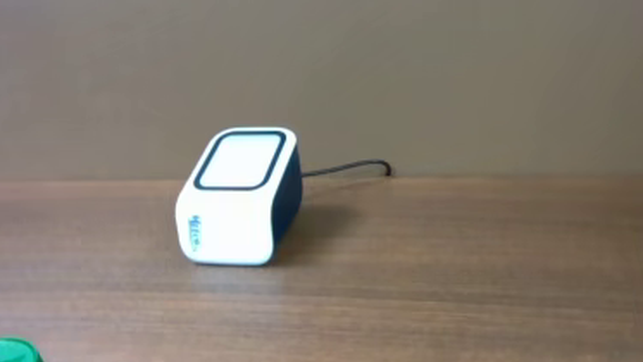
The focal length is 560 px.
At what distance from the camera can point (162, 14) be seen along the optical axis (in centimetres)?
63.7

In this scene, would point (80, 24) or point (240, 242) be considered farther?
point (80, 24)

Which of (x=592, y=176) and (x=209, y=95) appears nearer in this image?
(x=592, y=176)

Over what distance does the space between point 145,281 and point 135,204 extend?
18.4 cm

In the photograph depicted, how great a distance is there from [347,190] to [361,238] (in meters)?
0.112

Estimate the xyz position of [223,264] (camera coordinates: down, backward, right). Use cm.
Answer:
(7.4, -51.2, -8.4)

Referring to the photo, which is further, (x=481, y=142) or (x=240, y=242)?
(x=481, y=142)

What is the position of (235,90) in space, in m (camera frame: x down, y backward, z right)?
(-0.101, -0.654, -0.093)

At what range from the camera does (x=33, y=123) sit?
0.748 metres

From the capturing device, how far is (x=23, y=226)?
0.653 m

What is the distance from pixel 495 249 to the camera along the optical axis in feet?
1.537

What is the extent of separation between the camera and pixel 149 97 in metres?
0.687

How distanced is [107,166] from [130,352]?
380 mm

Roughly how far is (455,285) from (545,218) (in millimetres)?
140

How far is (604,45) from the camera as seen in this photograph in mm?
521

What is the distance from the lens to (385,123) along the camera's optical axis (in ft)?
2.036

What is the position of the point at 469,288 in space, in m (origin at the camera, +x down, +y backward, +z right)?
(0.084, -0.421, 0.116)

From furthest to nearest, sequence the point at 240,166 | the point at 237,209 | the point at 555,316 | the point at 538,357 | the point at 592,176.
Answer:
the point at 592,176
the point at 240,166
the point at 237,209
the point at 555,316
the point at 538,357

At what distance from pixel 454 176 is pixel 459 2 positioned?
188 mm

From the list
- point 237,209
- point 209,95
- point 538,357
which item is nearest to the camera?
point 538,357

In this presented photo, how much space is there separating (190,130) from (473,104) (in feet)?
1.089

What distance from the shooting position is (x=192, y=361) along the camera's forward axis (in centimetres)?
39.8

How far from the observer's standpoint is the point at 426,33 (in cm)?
56.6
